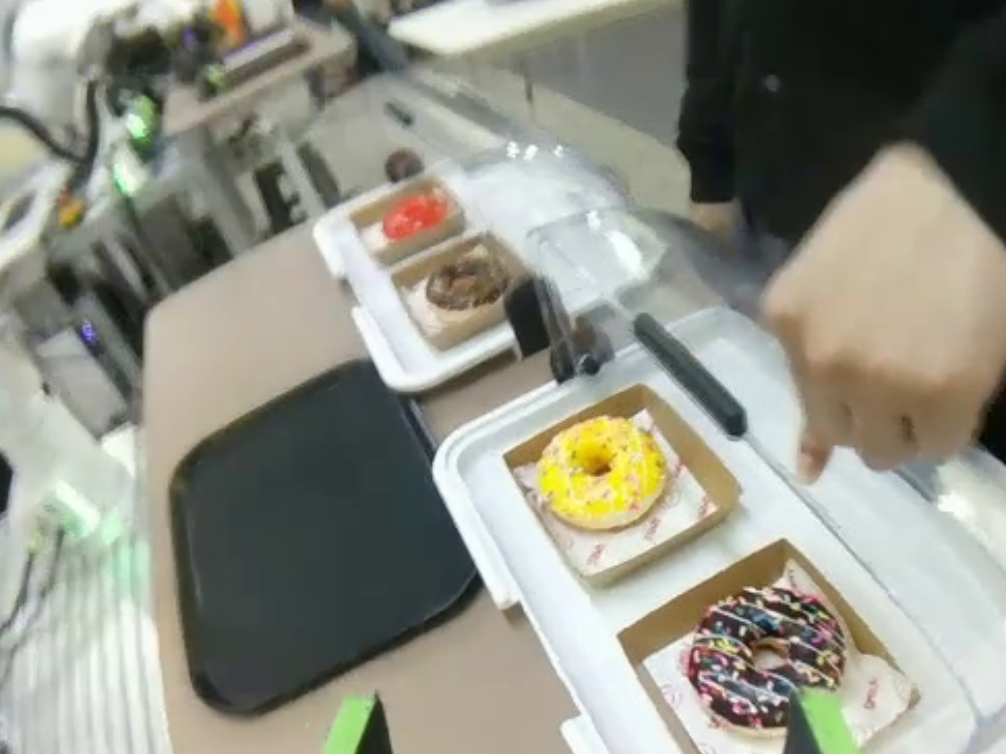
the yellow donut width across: 9 centimeters
